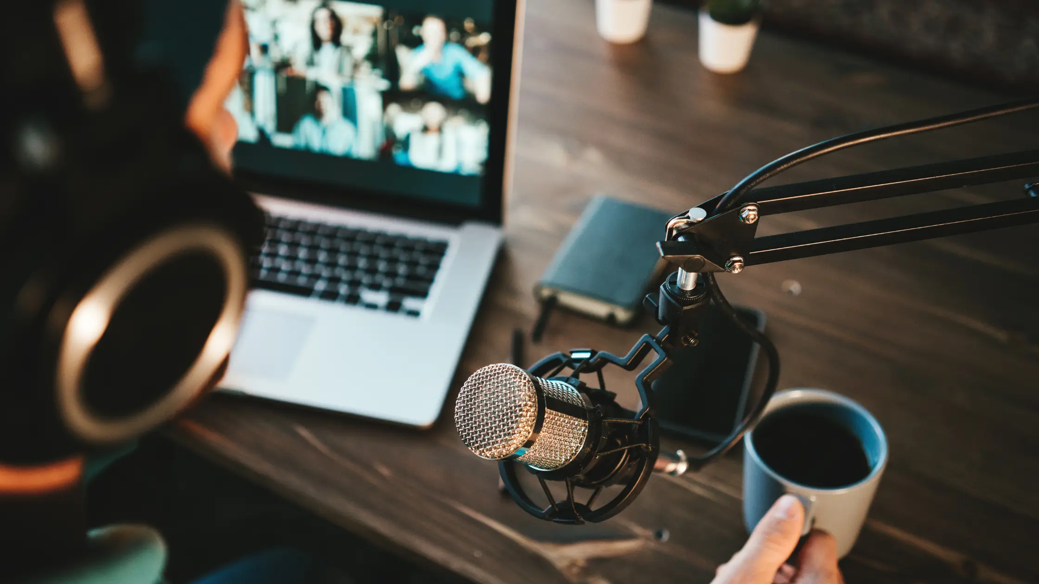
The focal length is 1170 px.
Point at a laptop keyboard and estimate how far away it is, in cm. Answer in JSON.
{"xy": [348, 265], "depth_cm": 104.2}
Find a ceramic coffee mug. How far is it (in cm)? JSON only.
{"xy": [814, 461], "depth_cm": 81.5}
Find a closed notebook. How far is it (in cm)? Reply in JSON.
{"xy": [607, 261], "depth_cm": 102.3}
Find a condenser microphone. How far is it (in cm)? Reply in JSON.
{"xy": [559, 439], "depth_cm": 62.3}
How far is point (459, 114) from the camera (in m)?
1.007
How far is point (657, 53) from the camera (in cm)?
139.0
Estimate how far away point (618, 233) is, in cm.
105.4
